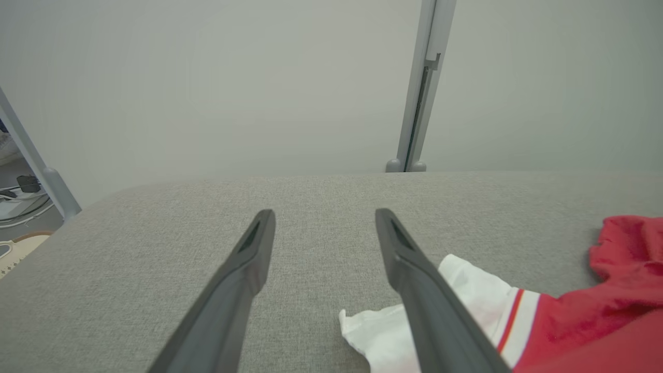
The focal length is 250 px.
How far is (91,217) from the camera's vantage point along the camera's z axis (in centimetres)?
31.2

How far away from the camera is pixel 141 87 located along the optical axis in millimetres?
577

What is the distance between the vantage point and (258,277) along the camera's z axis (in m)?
0.082

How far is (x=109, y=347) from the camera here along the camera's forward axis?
168 mm

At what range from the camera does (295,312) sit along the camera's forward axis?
0.189m

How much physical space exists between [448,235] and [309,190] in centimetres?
17.8

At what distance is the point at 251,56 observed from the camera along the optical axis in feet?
1.827

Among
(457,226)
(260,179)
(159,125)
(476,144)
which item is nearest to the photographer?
(457,226)

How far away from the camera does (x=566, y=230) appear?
262 millimetres

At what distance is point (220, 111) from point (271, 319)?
579 mm

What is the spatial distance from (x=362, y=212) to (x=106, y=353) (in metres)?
0.247

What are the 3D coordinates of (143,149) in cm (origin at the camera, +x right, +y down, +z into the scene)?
(-50.2, -12.9, 66.4)

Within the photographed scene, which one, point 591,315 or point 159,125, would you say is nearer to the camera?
point 591,315

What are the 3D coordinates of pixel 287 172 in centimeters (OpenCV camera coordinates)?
(-12.8, -7.4, 72.6)

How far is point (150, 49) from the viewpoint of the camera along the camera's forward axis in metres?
0.535

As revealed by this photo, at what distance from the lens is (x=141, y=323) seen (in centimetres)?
18.3

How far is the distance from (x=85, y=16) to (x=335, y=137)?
59.6cm

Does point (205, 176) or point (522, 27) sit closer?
point (522, 27)

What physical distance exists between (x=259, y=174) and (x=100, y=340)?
57.7 cm

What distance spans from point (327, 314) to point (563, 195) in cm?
35.8

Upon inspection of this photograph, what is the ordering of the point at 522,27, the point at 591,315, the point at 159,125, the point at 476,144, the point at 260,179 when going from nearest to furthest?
the point at 591,315 < the point at 260,179 < the point at 522,27 < the point at 159,125 < the point at 476,144

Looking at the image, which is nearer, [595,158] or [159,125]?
[159,125]

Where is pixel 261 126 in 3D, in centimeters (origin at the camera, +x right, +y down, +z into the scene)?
(-17.9, -18.3, 64.7)
